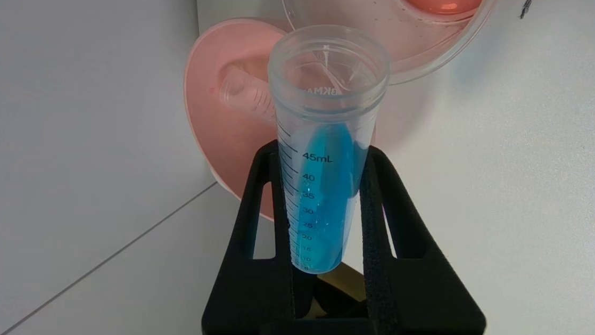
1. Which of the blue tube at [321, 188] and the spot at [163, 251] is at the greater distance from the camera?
Probably the spot at [163, 251].
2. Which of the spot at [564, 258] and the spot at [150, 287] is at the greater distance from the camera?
Probably the spot at [150, 287].
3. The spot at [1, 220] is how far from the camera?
24.7 centimeters or so.
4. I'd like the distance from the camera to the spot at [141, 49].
Roughly 28.2 centimeters.
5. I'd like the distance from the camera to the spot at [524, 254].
The camera is 25.2 centimeters from the spot at [524, 254].
